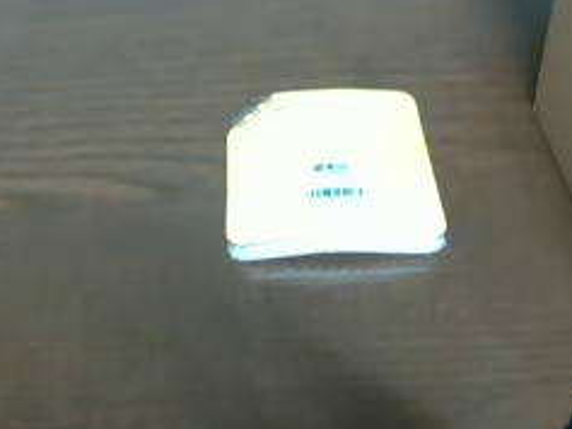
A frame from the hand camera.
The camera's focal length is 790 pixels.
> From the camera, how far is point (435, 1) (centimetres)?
~40.9 centimetres.
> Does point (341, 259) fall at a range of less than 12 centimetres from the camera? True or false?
False.
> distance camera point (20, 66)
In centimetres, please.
~38.9 centimetres.
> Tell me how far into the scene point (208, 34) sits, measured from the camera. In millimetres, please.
~399 millimetres.
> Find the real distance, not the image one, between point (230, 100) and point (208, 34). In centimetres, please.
~5.6 centimetres.
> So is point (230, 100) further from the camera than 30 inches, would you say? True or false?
False.
